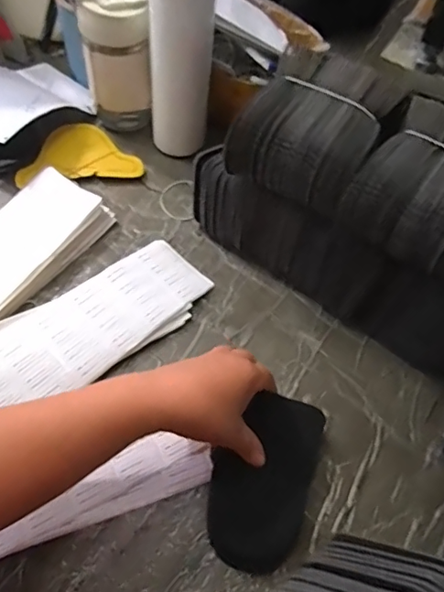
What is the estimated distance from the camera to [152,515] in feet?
1.383

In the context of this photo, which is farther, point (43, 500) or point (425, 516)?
point (425, 516)

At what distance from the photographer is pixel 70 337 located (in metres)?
0.480

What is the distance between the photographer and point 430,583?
0.274 m

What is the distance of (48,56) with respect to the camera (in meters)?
0.727

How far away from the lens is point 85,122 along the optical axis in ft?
2.131

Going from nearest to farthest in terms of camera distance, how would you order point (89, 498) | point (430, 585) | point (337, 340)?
point (430, 585) → point (89, 498) → point (337, 340)

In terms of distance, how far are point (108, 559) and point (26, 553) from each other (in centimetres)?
6.7

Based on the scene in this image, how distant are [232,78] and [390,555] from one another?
1.648 ft

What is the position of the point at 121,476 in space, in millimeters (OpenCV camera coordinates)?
(-89, 158, 432)

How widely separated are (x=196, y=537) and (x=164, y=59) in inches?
18.57

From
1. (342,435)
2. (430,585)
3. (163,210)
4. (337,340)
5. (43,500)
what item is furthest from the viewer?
(163,210)

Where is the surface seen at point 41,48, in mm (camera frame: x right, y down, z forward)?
(-255, -346, 718)

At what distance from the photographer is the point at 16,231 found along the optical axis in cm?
53.5

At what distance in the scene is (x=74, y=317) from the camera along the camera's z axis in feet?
1.610

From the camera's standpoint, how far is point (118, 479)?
430mm

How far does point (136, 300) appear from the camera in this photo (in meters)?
0.511

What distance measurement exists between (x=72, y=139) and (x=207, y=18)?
0.215 meters

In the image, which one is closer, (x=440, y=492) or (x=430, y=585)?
(x=430, y=585)

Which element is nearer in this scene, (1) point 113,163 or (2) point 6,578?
(2) point 6,578

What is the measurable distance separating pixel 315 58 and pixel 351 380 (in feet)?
0.984

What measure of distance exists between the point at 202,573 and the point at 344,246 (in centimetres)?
30.6

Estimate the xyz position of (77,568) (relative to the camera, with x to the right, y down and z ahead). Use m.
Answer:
(-0.117, 0.221, 0.393)
